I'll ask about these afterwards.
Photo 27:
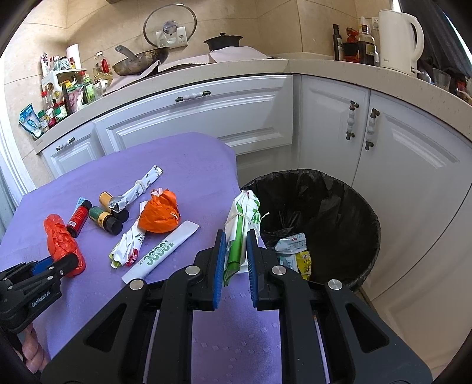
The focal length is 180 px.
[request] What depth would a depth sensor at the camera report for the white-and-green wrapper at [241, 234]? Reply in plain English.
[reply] From the viewpoint of this photo, the white-and-green wrapper at [241, 234] is 12.3 centimeters away.
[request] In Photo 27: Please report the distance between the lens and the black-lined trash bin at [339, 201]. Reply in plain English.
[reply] The black-lined trash bin at [339, 201] has a depth from the camera of 32.8 centimeters.
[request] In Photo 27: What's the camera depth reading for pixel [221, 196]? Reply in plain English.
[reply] Looking through the camera, pixel [221, 196] is about 21.9 centimeters away.
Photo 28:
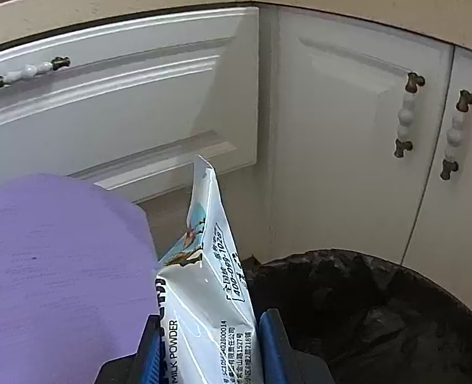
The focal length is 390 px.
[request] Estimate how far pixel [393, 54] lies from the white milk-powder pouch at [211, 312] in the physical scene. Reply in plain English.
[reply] The straight-line distance between the white milk-powder pouch at [211, 312] and pixel [393, 54] is 47.4 centimeters.
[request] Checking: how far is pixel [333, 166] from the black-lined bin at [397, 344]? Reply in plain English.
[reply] Going straight from pixel [333, 166] to the black-lined bin at [397, 344] covers 36.1 centimeters.
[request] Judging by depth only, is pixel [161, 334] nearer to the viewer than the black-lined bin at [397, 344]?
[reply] Yes.
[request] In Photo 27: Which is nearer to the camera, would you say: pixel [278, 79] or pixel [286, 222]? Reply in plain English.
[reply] Looking at pixel [278, 79] and pixel [286, 222], the camera sits closer to pixel [286, 222].
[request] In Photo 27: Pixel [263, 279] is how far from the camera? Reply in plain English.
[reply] The distance between the camera and pixel [263, 279] comes out to 7.2 centimeters.
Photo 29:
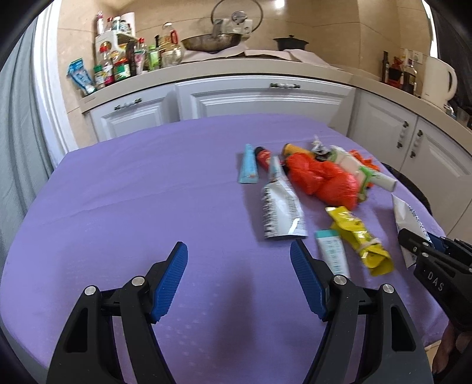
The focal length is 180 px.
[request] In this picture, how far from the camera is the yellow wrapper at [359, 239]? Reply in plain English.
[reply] Seen from the camera, the yellow wrapper at [359, 239] lies at a depth of 13.6 centimeters.
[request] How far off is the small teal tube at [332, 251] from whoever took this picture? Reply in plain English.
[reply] Looking through the camera, the small teal tube at [332, 251] is about 14.0 centimeters away.
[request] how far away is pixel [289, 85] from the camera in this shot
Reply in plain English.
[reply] Relative to the camera, pixel [289, 85] sits at a depth of 54.2 centimeters.
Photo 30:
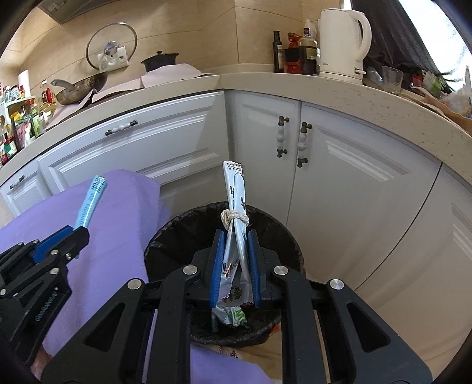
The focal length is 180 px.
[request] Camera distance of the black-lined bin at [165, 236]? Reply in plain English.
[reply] From the viewpoint of this photo, the black-lined bin at [165, 236] is 33.0 centimeters away.
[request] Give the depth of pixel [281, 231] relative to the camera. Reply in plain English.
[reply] As far as I can tell, pixel [281, 231] is 31.2 centimeters from the camera.
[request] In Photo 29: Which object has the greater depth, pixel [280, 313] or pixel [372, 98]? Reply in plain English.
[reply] In terms of distance to the camera, between pixel [280, 313] and pixel [372, 98] the larger belongs to pixel [372, 98].
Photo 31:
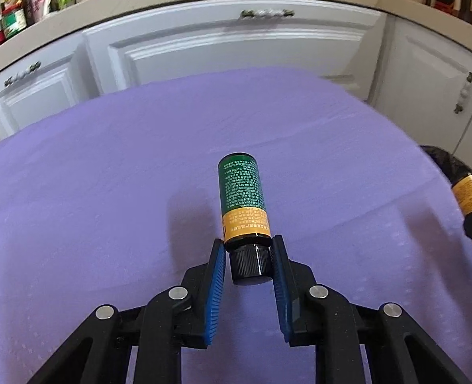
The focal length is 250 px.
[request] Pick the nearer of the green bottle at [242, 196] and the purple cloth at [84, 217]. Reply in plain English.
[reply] Of the green bottle at [242, 196] and the purple cloth at [84, 217], the lower depth value goes to the green bottle.
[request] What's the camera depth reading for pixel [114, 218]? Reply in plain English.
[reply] From the lens, pixel [114, 218] is about 16.7 centimeters away.
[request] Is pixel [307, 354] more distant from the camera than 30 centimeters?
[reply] No.
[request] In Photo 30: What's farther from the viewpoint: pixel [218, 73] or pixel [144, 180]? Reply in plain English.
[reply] Measured from the camera, the farther of pixel [218, 73] and pixel [144, 180] is pixel [218, 73].
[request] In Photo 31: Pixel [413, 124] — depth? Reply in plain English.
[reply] From where the picture was taken, pixel [413, 124] is about 55.8 centimeters away.
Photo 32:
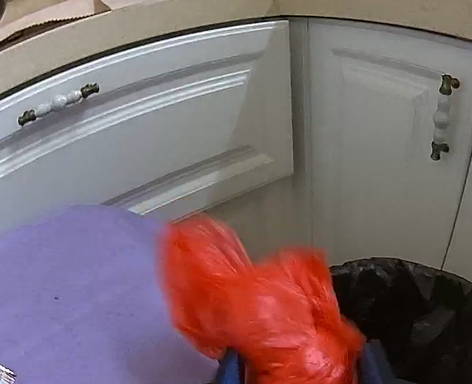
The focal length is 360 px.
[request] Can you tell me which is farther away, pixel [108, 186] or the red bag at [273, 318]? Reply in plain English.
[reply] Ranking pixel [108, 186] and the red bag at [273, 318] by depth, the farther comes out as pixel [108, 186].
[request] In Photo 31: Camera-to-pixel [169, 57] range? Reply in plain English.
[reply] As far as I can tell, pixel [169, 57] is 44.4 centimeters from the camera.
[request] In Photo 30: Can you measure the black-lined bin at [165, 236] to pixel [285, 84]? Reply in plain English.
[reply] Going straight from the black-lined bin at [165, 236] to pixel [285, 84] covers 42.0 centimeters.
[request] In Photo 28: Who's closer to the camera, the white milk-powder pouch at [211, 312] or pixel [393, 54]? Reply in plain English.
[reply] Checking the white milk-powder pouch at [211, 312] against pixel [393, 54], the one with less depth is the white milk-powder pouch at [211, 312].
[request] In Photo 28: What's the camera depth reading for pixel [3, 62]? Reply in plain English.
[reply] Pixel [3, 62] has a depth from the camera of 42.7 centimeters.
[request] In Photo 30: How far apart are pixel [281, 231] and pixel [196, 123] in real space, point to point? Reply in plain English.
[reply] Measured point to point, pixel [281, 231] and pixel [196, 123] are 49.7 centimeters apart.
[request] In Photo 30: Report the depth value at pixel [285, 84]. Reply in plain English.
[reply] The camera is separated from pixel [285, 84] by 36.0 centimeters.
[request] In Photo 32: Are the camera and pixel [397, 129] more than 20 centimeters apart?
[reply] Yes.
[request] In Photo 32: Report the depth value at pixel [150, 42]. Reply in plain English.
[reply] Seen from the camera, pixel [150, 42] lies at a depth of 51.4 centimeters.
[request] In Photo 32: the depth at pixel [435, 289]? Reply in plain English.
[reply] The distance between the camera and pixel [435, 289] comes out to 27.3 centimeters.
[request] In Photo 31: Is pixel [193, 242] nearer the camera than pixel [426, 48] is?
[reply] Yes.
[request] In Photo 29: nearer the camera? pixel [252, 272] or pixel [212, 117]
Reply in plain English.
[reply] Depth-wise, of pixel [252, 272] and pixel [212, 117], the nearer is pixel [252, 272].
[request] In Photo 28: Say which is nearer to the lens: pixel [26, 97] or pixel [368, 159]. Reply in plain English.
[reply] For pixel [26, 97] versus pixel [368, 159], closer to the camera is pixel [26, 97].
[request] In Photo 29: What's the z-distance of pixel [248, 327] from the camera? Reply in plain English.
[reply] Pixel [248, 327] sits 10.5 centimeters from the camera.
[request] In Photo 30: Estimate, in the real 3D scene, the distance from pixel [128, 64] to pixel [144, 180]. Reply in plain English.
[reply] Measured point to point, pixel [128, 64] and pixel [144, 180] are 92.0 centimeters apart.
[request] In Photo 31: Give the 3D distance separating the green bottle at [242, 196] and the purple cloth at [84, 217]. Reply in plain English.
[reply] From the green bottle at [242, 196] to the purple cloth at [84, 217] it is 13.5 centimeters.
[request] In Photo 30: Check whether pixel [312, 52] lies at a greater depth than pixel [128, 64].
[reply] No.
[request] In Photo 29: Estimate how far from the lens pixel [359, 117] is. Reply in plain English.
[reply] The depth of pixel [359, 117] is 66.4 centimeters.
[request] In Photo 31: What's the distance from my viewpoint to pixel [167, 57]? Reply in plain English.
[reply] The camera is separated from pixel [167, 57] by 44.4 centimeters.
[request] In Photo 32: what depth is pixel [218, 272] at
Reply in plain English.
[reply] Pixel [218, 272] sits 12.5 centimeters from the camera.
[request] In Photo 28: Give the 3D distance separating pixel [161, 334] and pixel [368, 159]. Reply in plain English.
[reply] The distance of pixel [161, 334] from pixel [368, 159] is about 52.3 centimeters.
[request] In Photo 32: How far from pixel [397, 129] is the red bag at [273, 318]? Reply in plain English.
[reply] As the crow flies, the red bag at [273, 318] to pixel [397, 129] is 46.2 centimeters.
